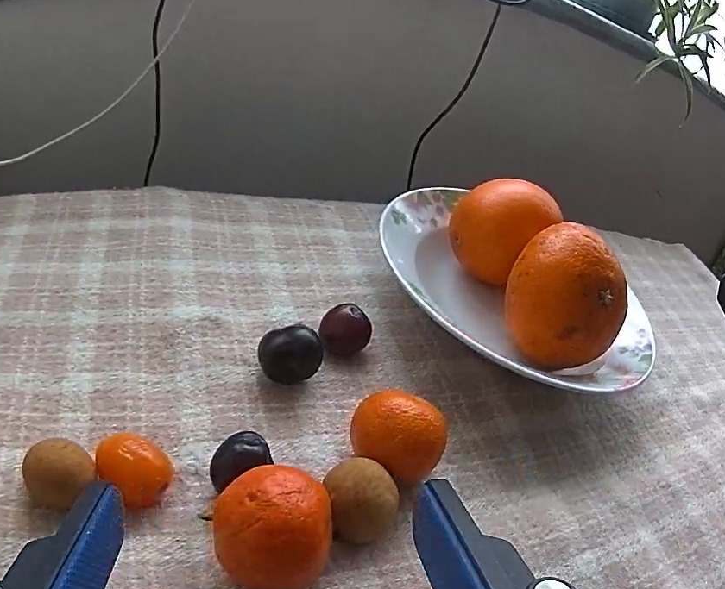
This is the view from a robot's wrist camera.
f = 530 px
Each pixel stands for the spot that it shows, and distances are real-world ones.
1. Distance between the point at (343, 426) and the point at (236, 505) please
Roughly 8.3 cm.
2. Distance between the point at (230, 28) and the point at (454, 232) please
Roughly 24.6 cm.
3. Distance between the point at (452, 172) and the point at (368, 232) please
Roughly 22.8 cm.
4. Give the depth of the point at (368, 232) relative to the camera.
Roughly 34.8 cm.
